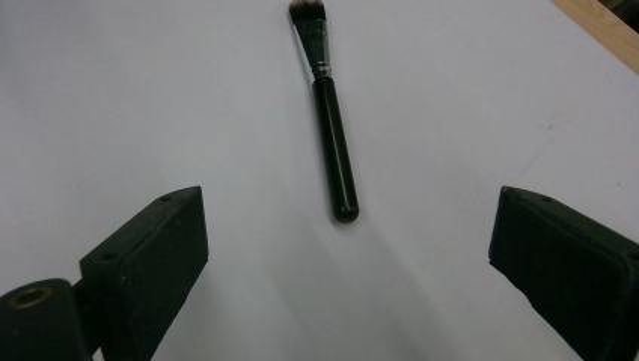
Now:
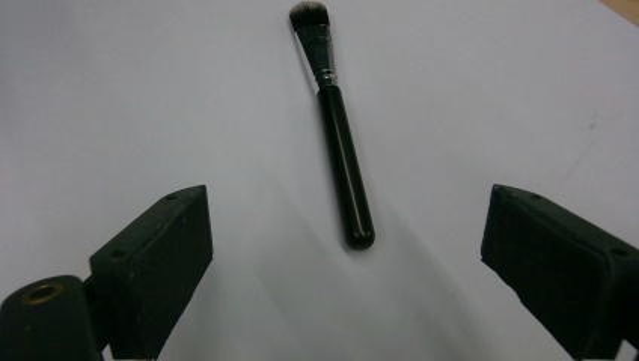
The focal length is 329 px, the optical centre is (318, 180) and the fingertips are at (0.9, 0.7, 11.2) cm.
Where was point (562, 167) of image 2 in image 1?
[523, 161]
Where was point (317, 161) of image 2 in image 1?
[310, 146]
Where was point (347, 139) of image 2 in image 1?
[339, 128]
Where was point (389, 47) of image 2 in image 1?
[379, 44]
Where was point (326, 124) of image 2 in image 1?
[320, 113]
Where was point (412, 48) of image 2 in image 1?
[399, 47]
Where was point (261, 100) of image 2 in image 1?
[261, 87]
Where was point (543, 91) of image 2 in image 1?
[512, 93]
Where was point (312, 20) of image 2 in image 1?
[310, 14]
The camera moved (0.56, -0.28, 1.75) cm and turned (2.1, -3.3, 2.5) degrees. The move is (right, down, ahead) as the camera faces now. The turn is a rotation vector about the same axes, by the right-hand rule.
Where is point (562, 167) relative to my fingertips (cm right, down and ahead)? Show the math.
Match in image 1: (523, 161)
Lens distortion: small, but the shift is too small to rely on once the turn is undone
Depth ≈ 15.2 cm
Right of the camera = (x − centre x) × depth / focal length = (562 − 318) × 15.2 / 329 = 11.3 cm
Down from the camera = (y − centre y) × depth / focal length = (167 − 180) × 15.2 / 329 = -0.6 cm
From the fingertips = (right, down, depth) − fingertips = (11.3, -0.6, 15.2) − (0.9, 0.7, 11.2) = (10.4, -1.3, 4.0) cm
Between the fingers? no
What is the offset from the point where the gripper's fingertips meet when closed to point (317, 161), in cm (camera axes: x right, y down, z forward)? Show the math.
Match in image 1: (310, 146)
Lens distortion: small
Without the rotation = (310, 146) rotated by (-2.1, 3.3, -2.5) degrees = (328, 158)
Parallax in x = 328 − 317 = 11 px
Pixels from centre = 328 − 318 = 10 px
Depth = (focal length × move right − pixels from centre × move ahead) / parallax = (329 × 0.56 − 10 × 1.75) / 11 = (184.24 − 17.5) / 11 = 166.74 / 11 = 15.2 cm
Right of the camera = (x − centre x) × depth / focal length = (317 − 318) × 15.2 / 329 = 0.0 cm
Down from the camera = (y − centre y) × depth / focal length = (161 − 180) × 15.2 / 329 = -0.9 cm
From the fingertips = (right, down, depth) − fingertips = (0.0, -0.9, 15.2) − (0.9, 0.7, 11.2) = (-0.9, -1.6, 4.0) cm
Between the fingers? no
